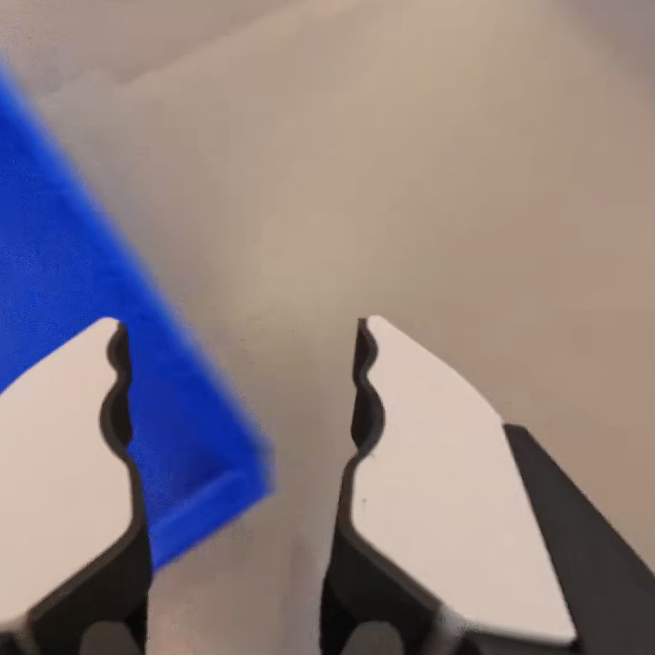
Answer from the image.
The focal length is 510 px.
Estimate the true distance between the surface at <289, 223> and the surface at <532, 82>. 181 mm.
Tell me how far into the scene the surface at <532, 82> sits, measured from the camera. 353 mm.
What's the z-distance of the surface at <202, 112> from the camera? 313 mm.
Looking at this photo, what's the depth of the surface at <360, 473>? 81 mm.
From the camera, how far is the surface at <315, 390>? 268 mm.
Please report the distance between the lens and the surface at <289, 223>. 297 mm.
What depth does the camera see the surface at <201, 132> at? 309 mm.
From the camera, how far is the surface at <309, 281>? 287 mm.
